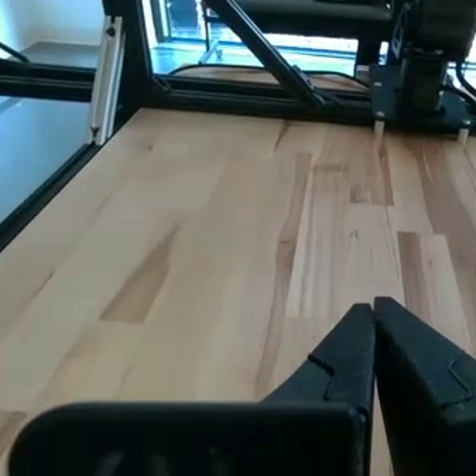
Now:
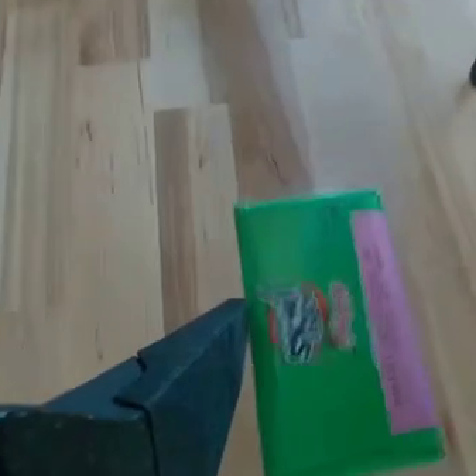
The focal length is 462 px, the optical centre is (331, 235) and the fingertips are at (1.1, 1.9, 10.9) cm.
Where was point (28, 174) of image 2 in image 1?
[319, 249]
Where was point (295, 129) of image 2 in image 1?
out of view
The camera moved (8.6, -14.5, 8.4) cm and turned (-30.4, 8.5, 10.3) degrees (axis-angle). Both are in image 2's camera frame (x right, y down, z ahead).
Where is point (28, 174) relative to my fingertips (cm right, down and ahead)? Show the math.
Same point in image 1: (319, 249)
Lens distortion: small
Corrected for the turn = (319, 249) rotated by (30.4, -8.5, -10.3) degrees = (220, -9)
Parallax in x = 220 − 28 = 192 px
Pixels from centre = 220 − 331 = -111 px
Depth = (focal length × move right − pixels from centre × move ahead) ÷ parallax = (462 × 8.6 − (-111) × 8.4) ÷ 192 = (3973.2 − (-932.4)) ÷ 192 = 4905.6 ÷ 192 = 25.6 cm
Right of the camera ≈ -17.0 cm
Down from the camera ≈ -3.4 cm
Offset = (right, down, depth) − fingertips = (-17.0, -3.4, 25.6) − (1.1, 1.9, 10.9) = (-18.1, -5.3, 14.7) cm
Is that point where the fingertips would close? no
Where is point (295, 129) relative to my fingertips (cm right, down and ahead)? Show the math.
Same point in image 1: out of view, so can't triangulate
Depth ≈ 27.8 cm
Right of the camera = (x − centre x) × depth ÷ focal length = (295 − 331) × 27.8 ÷ 462 = -2.2 cm
Down from the camera = (y − centre y) × depth ÷ focal length = (129 − 235) × 27.8 ÷ 462 = -6.4 cm
Offset = (right, down, depth) − fingertips = (-2.2, -6.4, 27.8) − (1.1, 1.9, 10.9) = (-3.3, -8.3, 16.9) cm
Is that point where the fingertips would close? no
